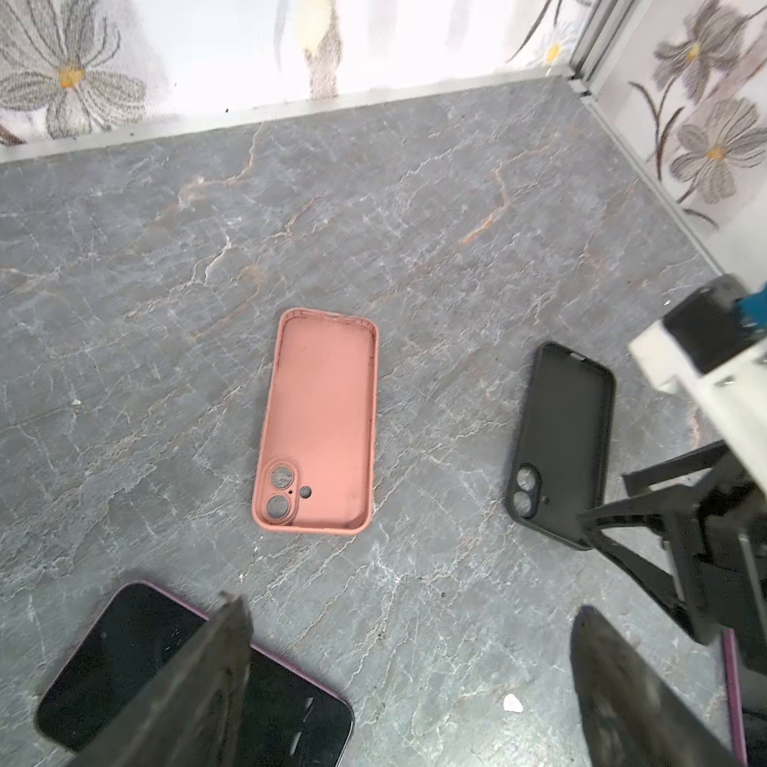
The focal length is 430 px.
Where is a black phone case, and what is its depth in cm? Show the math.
Pixel: (569, 397)
Opposite edges: (545, 533), (584, 357)
Size in the image = sqrt((584 - 545)**2 + (533 - 357)**2) = 180 px
Real size ~ 14.9 cm
Depth = focal length * real size / size in the image = 430 * 14.9 / 180 = 35.6 cm
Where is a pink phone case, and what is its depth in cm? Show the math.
Pixel: (317, 438)
Opposite edges: (310, 532), (322, 311)
Size in the image = sqrt((322 - 310)**2 + (532 - 311)**2) = 221 px
Real size ~ 15.1 cm
Depth = focal length * real size / size in the image = 430 * 15.1 / 221 = 29.4 cm
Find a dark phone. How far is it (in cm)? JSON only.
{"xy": [296, 725], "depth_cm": 22.9}
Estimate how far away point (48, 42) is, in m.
0.316
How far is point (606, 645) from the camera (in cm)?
7.9
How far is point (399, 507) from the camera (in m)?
0.293
